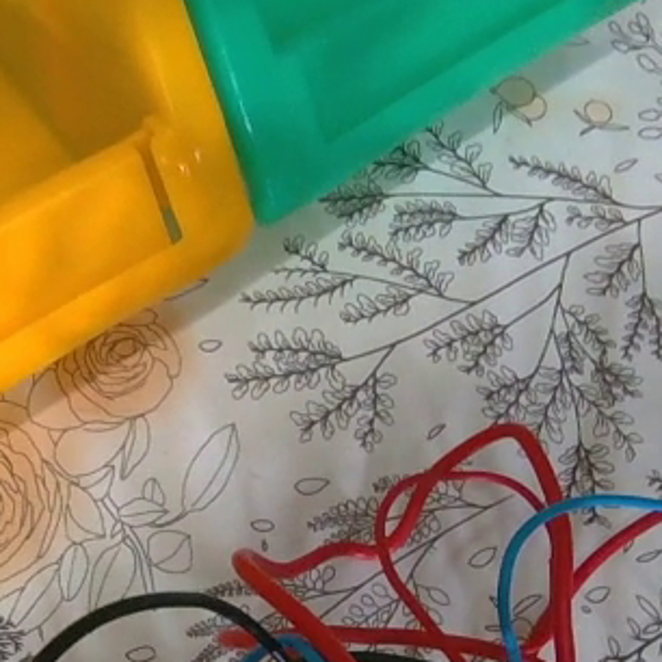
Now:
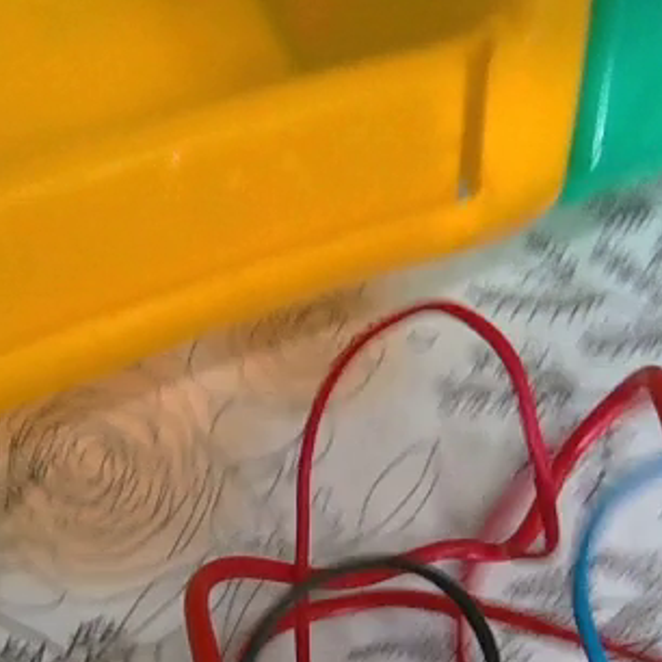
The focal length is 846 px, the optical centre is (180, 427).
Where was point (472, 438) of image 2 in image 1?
[262, 415]
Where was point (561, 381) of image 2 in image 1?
[329, 353]
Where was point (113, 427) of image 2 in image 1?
out of view
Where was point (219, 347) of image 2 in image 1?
[49, 390]
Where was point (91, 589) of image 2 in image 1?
out of view
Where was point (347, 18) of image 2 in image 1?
[84, 121]
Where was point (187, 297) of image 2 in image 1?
out of view
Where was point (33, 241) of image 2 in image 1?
out of view
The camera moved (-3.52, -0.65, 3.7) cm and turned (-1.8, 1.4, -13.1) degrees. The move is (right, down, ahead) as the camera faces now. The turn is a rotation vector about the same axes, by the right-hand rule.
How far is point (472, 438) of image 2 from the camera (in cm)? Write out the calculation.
Same point in image 1: (262, 415)
Lens distortion: small
With the camera's turn undone = (262, 415) rotated by (1.8, -1.4, 13.1) degrees = (245, 405)
Parallax in x = 245 − 472 = -227 px
Pixels from centre = 245 − 180 = 65 px
Depth = (focal length × move right − pixels from centre × move ahead) ÷ parallax = (846 × (-3.52) − 65 × 3.7) ÷ (-227) = (-2977.92 − 240.5) ÷ (-227) = -3218.42 ÷ (-227) = 14.2 cm
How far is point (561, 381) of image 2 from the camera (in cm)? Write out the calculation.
Same point in image 1: (329, 353)
Lens distortion: small
With the camera's turn undone = (329, 353) rotated by (1.8, -1.4, 13.1) degrees = (324, 360)
Parallax in x = 324 − 561 = -237 px
Pixels from centre = 324 − 180 = 144 px
Depth = (focal length × move right − pixels from centre × move ahead) ÷ parallax = (846 × (-3.52) − 144 × 3.7) ÷ (-237) = (-2977.92 − 532.8) ÷ (-237) = -3510.72 ÷ (-237) = 14.8 cm
